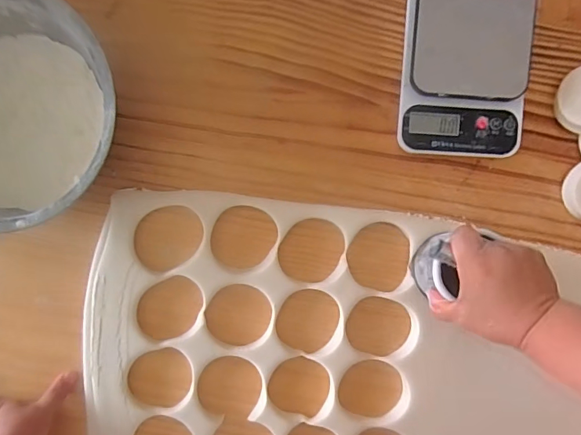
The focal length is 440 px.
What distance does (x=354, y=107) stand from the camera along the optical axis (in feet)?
1.680

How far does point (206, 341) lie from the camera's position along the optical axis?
0.476m

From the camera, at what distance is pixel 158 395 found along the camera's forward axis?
476 millimetres

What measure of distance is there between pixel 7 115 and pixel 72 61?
97 mm

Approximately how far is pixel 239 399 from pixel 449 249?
0.282 meters

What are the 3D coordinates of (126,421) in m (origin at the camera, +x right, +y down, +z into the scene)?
(-0.190, 0.238, 0.471)

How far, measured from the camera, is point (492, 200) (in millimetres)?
530

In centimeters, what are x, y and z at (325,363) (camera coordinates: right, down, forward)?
(3.9, 16.7, 48.3)

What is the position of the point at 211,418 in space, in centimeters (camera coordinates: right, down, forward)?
(-9.2, 23.6, 48.1)

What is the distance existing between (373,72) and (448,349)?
0.319 m

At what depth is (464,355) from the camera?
485 mm

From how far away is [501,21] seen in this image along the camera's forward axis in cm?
49.9

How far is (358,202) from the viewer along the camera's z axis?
0.511 meters

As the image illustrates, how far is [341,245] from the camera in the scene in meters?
0.508

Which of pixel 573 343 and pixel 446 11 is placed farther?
pixel 446 11

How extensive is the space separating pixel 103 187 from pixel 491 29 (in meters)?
0.441

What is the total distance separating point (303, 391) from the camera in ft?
1.621

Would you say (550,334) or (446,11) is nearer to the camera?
(550,334)

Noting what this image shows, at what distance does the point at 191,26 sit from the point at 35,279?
1.091 feet

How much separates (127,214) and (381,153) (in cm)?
29.0

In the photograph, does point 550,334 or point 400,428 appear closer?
point 550,334
